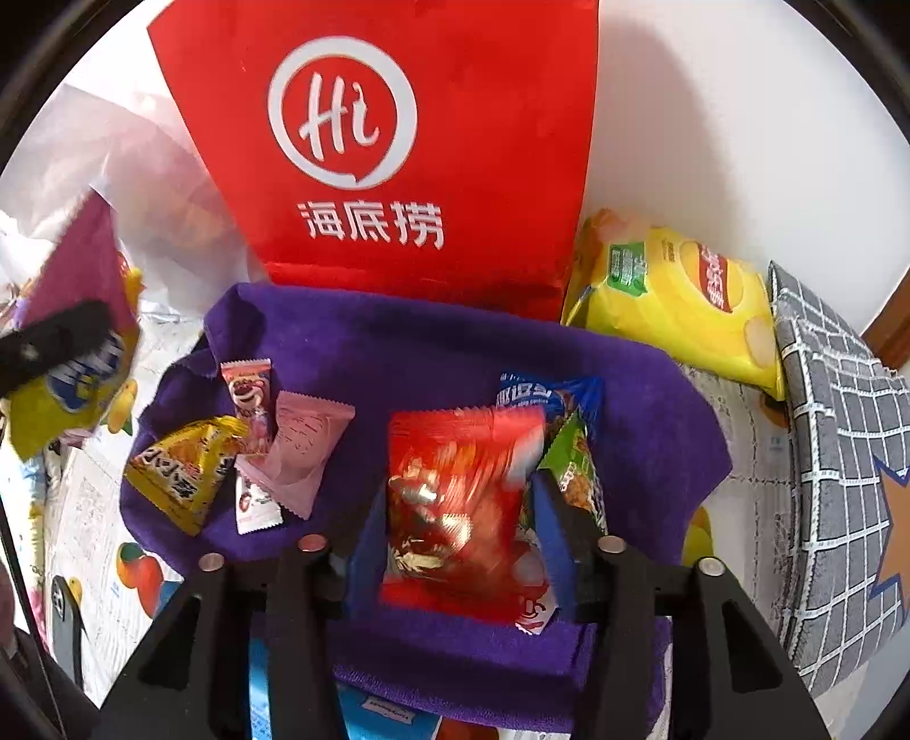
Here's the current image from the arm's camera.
nearest to cam (the purple cloth seen at (380, 356)|the red bag seen at (399, 147)) = The red bag
farther of the red snack packet seen at (459, 466) and the chip bag seen at (646, 283) = The chip bag
range the purple cloth seen at (380, 356) to the red bag seen at (399, 147) = 13 cm
width (the red snack packet seen at (459, 466)) = 4 cm
the chip bag seen at (646, 283)–the red snack packet seen at (459, 466) distance = 17 cm
